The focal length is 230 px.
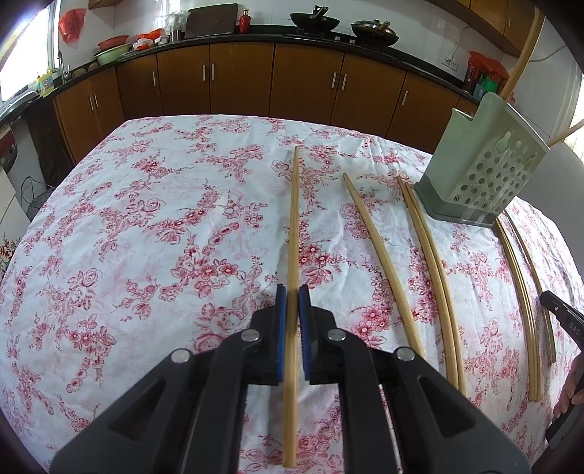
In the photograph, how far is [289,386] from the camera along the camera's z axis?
0.098 m

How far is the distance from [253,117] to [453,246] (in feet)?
1.002

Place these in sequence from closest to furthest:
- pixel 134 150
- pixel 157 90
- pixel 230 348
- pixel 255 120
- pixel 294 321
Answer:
pixel 230 348 < pixel 294 321 < pixel 134 150 < pixel 255 120 < pixel 157 90

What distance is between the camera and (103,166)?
19.6 centimetres

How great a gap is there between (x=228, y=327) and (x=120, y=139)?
1.055ft

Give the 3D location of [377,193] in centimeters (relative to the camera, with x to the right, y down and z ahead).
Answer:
(8.7, -4.5, 21.1)

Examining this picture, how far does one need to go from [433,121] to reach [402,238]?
1476 mm

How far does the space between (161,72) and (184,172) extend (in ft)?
4.782

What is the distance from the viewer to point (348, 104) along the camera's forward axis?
1145 mm

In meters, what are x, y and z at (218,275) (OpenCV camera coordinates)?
(-0.046, 0.024, 0.135)

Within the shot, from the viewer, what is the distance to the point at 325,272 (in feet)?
0.482

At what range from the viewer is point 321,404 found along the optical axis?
0.094 metres

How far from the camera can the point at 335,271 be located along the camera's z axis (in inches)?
5.84

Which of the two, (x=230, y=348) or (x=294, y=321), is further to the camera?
(x=294, y=321)

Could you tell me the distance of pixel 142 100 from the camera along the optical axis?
3.627 ft

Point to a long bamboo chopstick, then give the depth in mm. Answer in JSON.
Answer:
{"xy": [294, 226], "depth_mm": 164}

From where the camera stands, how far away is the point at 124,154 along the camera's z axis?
0.213 m

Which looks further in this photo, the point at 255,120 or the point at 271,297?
the point at 255,120
